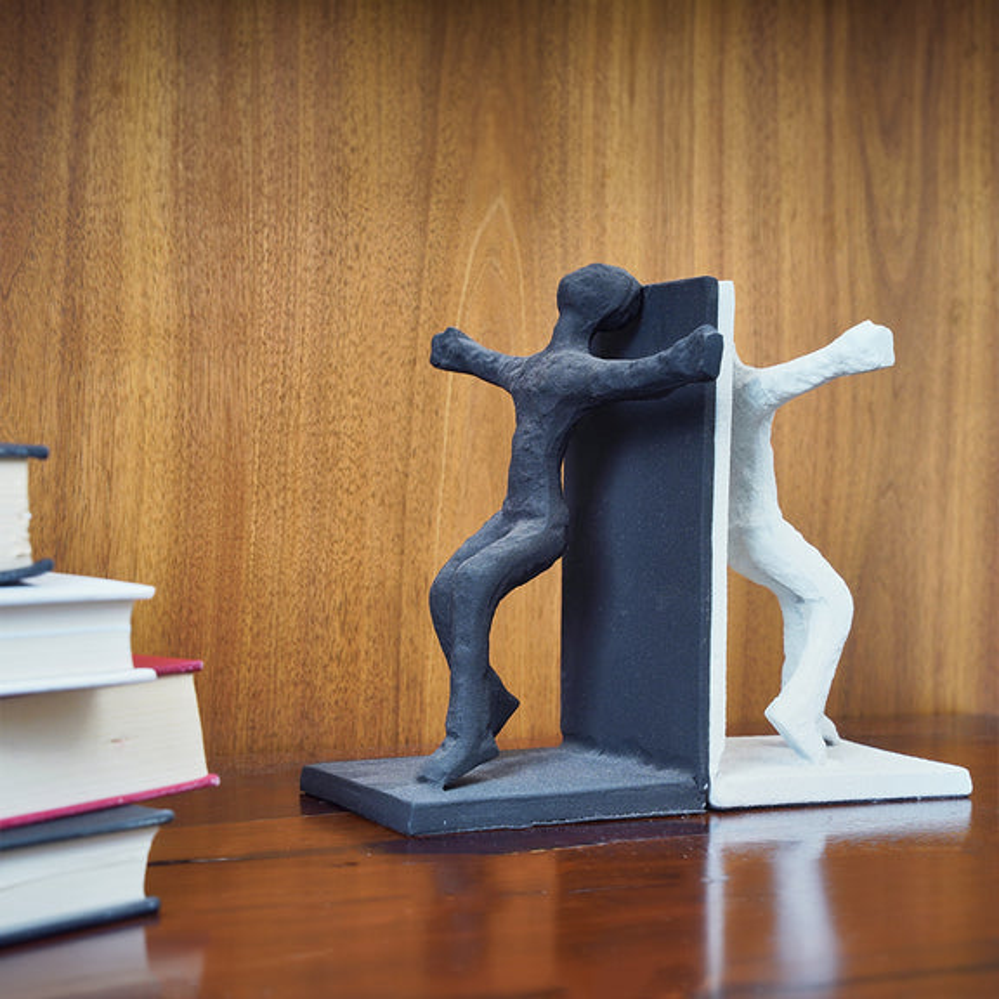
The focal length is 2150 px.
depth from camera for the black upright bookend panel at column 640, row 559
73.0cm
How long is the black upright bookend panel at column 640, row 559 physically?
17.5cm
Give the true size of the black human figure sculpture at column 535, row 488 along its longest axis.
18.0cm
